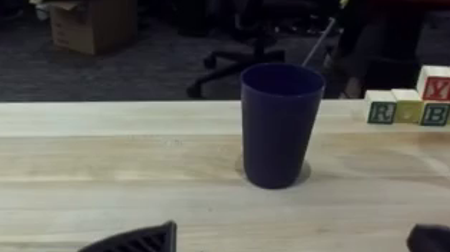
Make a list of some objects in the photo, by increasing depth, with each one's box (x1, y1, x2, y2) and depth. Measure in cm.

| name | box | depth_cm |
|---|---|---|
| dark purple cup | [241, 63, 325, 189] | 44.6 |
| wooden letter block | [391, 89, 423, 125] | 60.6 |
| wooden letter block | [365, 90, 397, 125] | 61.0 |

